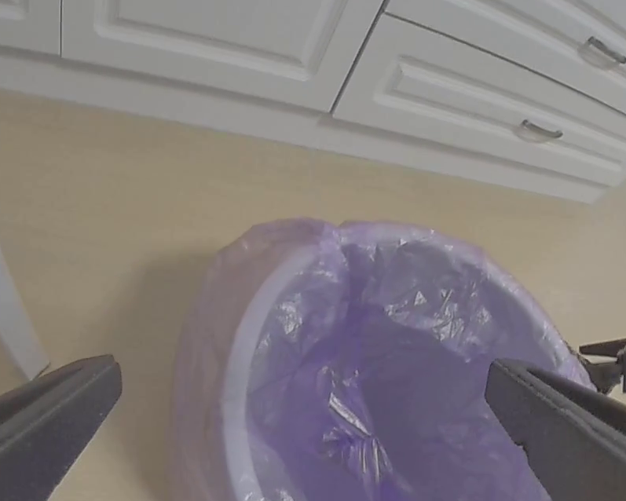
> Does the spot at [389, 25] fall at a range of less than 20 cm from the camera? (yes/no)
No
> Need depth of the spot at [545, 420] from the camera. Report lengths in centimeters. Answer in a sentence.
The spot at [545, 420] lies at roughly 7 cm from the camera.
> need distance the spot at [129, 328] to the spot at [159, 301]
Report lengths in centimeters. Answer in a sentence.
The 3D distance between the spot at [129, 328] and the spot at [159, 301] comes to 5 cm.
